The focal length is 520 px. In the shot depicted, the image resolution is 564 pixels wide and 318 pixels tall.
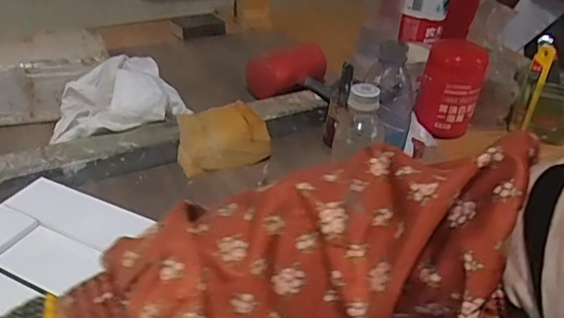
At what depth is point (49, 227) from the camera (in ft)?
1.217

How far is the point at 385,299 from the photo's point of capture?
236 millimetres

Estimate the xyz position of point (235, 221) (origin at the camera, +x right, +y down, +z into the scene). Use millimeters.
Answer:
(-25, 33, 272)

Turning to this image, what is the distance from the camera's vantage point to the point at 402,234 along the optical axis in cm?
23.4

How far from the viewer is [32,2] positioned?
1148 millimetres

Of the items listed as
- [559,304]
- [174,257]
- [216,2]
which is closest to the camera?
[559,304]

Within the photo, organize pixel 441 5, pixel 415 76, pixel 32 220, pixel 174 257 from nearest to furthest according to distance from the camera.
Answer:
pixel 174 257
pixel 32 220
pixel 415 76
pixel 441 5

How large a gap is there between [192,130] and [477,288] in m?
0.505

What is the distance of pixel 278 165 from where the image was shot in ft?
2.417

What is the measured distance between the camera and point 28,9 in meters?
1.153

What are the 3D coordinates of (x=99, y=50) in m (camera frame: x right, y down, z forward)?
(-0.277, -0.166, 0.778)

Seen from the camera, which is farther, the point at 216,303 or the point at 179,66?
the point at 179,66

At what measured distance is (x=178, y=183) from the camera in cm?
65.2

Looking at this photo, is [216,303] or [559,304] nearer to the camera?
[559,304]

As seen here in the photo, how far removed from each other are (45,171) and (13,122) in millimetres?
199

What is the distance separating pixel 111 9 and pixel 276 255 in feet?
3.785

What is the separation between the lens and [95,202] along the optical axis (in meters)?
0.393

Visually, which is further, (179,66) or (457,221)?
(179,66)

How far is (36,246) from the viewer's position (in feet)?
1.172

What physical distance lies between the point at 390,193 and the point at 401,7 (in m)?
0.821

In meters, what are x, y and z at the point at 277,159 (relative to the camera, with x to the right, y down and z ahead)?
(-0.007, 0.002, 0.740)

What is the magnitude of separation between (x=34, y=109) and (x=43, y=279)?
507 mm

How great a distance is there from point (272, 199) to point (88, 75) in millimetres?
572
